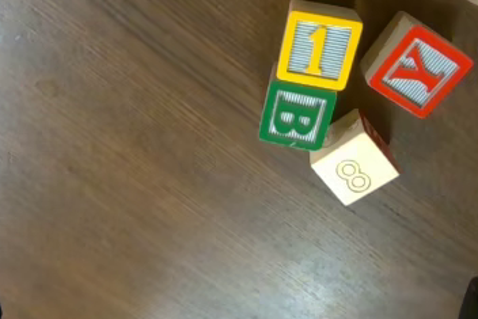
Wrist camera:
**Question:** If something struck the yellow cube near x=322, y=27 on its right as seen in the photo, would the yellow cube near x=322, y=27 move toward the edge or the middle of the frame?
**Answer:** The middle

**Question:** Picture a shutter sliding down over the image from the top. Which gets covered first: the yellow cube near x=322, y=27 or the green cube near x=299, y=107?
**Answer:** The yellow cube

